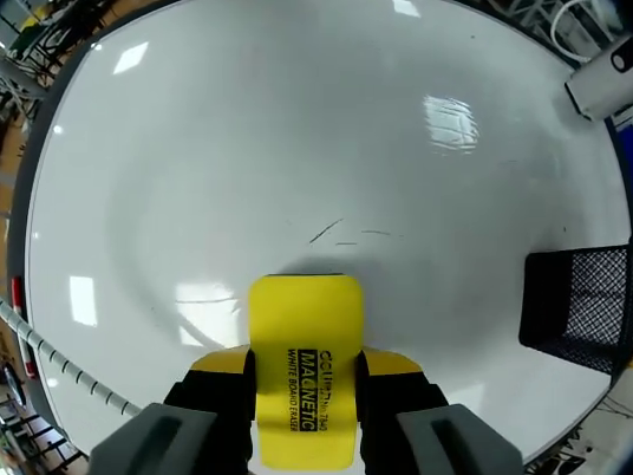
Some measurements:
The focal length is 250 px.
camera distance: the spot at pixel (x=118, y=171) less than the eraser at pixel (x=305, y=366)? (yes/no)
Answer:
no
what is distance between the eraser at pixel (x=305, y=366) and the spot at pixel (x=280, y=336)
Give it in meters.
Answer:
around 0.017 meters
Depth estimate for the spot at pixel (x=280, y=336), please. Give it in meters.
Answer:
around 0.095 meters
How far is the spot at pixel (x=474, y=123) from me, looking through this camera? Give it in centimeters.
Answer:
around 15.1 centimeters
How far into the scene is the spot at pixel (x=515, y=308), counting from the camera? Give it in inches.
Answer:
around 5.3 inches
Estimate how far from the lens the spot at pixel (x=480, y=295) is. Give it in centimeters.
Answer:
around 13.5 centimeters
